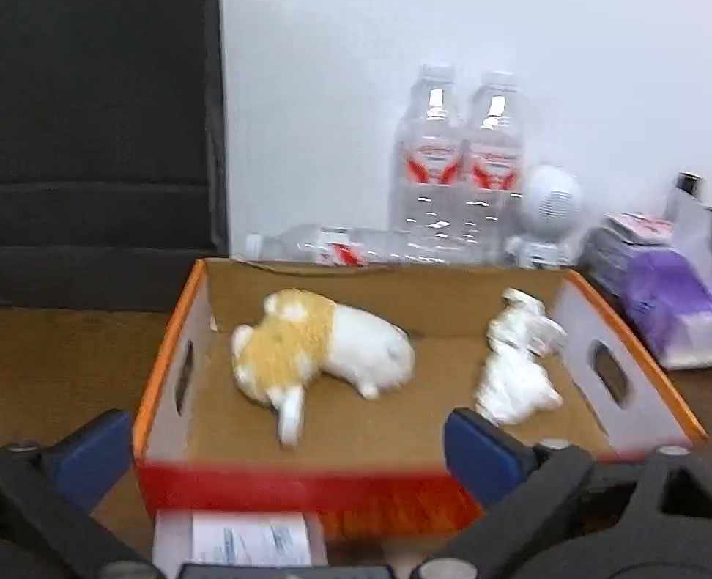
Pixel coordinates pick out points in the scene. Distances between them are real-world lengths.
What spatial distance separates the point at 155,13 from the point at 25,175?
19.4cm

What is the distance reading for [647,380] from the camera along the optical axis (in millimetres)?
350

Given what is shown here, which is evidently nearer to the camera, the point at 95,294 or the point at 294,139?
the point at 95,294

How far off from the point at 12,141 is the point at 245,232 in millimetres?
278

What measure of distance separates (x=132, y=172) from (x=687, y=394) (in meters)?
0.54

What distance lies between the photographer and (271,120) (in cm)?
55.0

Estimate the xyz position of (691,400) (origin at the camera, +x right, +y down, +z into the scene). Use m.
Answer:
(0.312, 0.101, 0.429)

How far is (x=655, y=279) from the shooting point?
50.2cm

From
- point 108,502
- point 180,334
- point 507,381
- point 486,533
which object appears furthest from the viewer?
point 507,381

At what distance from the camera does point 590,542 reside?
65 millimetres

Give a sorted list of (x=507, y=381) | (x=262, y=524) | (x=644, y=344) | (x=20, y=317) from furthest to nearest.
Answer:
(x=644, y=344) → (x=20, y=317) → (x=507, y=381) → (x=262, y=524)

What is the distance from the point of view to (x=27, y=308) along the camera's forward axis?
0.48 meters

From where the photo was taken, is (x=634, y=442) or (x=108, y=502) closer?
(x=108, y=502)

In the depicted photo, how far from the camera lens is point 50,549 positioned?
6.0cm

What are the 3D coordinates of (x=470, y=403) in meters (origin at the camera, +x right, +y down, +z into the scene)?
(0.090, 0.088, 0.413)

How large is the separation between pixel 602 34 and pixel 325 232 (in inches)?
15.51

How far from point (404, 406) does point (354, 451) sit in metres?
0.06

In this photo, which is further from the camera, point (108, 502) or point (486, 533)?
point (108, 502)

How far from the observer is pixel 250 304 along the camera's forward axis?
458 mm

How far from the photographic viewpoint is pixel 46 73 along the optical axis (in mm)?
395

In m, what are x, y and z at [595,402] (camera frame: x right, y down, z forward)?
(0.197, 0.091, 0.410)

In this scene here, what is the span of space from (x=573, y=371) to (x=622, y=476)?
0.39 m

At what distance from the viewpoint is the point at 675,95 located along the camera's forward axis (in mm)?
574
